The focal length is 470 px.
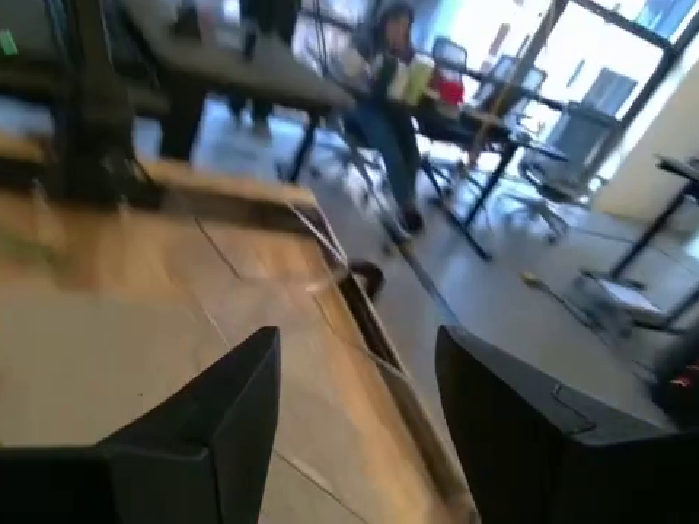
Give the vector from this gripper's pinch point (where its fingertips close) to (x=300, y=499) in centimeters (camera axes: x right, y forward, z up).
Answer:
(-4.6, 30.5, -19.2)

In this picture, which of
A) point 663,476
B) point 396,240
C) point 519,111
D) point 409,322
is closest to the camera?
point 663,476

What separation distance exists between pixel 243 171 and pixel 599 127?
3.154 meters

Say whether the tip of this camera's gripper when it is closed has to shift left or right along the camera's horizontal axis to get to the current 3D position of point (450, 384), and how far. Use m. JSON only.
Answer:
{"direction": "right", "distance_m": 0.018}

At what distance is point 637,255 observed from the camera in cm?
336.2

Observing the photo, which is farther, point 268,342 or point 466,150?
point 466,150

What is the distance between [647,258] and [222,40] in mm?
4186

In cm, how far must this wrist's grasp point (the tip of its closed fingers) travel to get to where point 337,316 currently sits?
54.3

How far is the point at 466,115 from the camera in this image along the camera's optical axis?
2605mm

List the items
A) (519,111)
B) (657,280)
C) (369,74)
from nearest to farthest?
1. (369,74)
2. (519,111)
3. (657,280)

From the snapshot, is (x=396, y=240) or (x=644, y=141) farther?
(x=644, y=141)

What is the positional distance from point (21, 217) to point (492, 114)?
2652 millimetres

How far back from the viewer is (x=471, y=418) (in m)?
0.087

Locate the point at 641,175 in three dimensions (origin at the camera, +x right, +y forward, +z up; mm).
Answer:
(2719, 4611, 810)

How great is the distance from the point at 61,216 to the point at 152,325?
22.3 centimetres

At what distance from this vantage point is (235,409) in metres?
0.069

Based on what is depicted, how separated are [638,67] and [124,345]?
16.451 feet

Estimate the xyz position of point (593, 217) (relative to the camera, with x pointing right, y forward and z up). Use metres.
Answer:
(2.373, 4.793, 0.434)

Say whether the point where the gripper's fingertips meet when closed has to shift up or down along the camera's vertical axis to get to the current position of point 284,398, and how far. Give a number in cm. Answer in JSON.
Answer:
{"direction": "down", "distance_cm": 12.6}

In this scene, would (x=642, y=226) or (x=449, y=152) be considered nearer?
(x=449, y=152)

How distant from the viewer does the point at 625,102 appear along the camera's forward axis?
14.467ft

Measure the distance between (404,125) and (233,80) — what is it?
207.1cm

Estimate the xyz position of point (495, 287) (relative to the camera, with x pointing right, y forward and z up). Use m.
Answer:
(0.878, 2.928, -0.154)

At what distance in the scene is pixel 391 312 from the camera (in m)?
2.273

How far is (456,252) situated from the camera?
10.280 ft

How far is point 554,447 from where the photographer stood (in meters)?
0.062

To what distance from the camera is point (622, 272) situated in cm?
344.7
